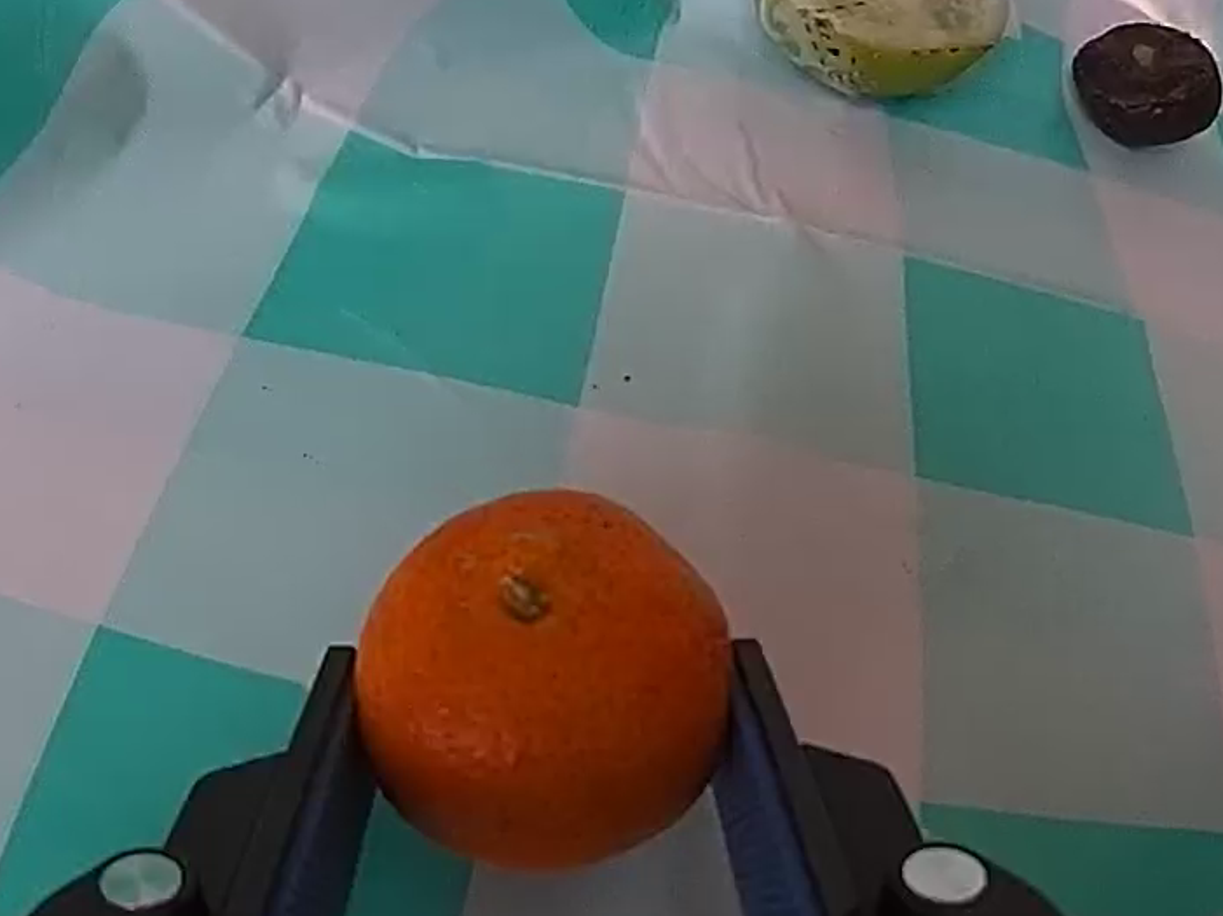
Q1. Would `dist(the dark wrinkled fruit at (1148, 88)) > dist(the orange fruit at (538, 655))` evaluate to true, with dist measured from the camera?
A1. Yes.

Q2. Tap the orange fruit at (538, 655) on its left side, camera view. Does the orange fruit at (538, 655) end up closer or farther, relative to the dark wrinkled fruit at (1148, 88)?
A2. Closer.

Q3. If you sort the orange fruit at (538, 655) and the yellow-green fruit at (878, 2) by negative x ascending, which is at index 0, the orange fruit at (538, 655) or the yellow-green fruit at (878, 2)?
A3. The yellow-green fruit.

Q4. For a time-of-flight sensor at the lens, would the dark wrinkled fruit at (1148, 88) or the orange fruit at (538, 655) return its echo earlier? Answer the dark wrinkled fruit at (1148, 88) or the orange fruit at (538, 655).
A4. The orange fruit.

Q5. Seen from the reverse side of a transparent slide of this photo, which side of the dark wrinkled fruit at (1148, 88) is the yellow-green fruit at (878, 2) on: left or right?
A5. Right.

